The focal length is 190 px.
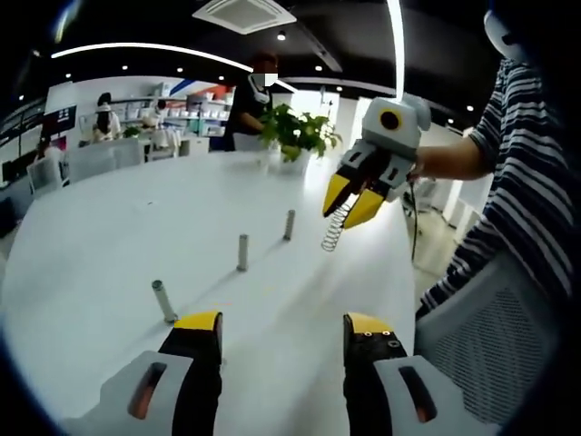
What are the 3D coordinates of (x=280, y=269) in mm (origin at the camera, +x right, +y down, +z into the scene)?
(-9, 64, 279)

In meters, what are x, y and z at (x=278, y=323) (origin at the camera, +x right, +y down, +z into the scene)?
(-0.010, 0.108, 0.193)

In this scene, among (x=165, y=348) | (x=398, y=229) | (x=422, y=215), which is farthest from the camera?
(x=422, y=215)

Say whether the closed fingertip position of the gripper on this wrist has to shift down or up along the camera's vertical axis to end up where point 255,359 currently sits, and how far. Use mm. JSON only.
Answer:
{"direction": "down", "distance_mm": 68}

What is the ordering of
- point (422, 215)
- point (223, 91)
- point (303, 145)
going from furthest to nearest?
point (223, 91)
point (422, 215)
point (303, 145)

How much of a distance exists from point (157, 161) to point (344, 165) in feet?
3.468

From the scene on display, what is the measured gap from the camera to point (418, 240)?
2455mm

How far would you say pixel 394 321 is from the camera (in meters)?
0.207

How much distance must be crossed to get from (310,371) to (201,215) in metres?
0.354

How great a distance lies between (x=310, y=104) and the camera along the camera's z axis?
4.818 m

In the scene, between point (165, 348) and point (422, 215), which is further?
point (422, 215)

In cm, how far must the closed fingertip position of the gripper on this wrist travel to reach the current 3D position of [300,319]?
10.1

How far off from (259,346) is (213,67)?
6.098m

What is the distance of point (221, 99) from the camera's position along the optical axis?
443.3 centimetres

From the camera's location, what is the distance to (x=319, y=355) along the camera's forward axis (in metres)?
0.162

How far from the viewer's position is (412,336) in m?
0.181

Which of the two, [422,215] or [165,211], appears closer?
[165,211]

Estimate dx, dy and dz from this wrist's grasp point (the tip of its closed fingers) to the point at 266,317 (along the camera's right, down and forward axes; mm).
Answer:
(-27, 44, 83)

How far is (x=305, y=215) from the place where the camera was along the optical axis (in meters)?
0.466

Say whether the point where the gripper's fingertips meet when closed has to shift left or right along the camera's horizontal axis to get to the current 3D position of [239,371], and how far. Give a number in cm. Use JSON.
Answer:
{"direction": "left", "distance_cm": 4.7}

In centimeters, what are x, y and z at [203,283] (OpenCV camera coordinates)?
(-10.8, 7.4, 22.4)

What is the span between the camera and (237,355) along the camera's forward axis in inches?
5.89

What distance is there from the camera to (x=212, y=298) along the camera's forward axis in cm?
20.7

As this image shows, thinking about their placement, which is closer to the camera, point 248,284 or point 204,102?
point 248,284

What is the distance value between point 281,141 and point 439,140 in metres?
5.184

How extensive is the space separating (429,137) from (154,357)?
18.727ft

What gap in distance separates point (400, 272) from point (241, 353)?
11.84 inches
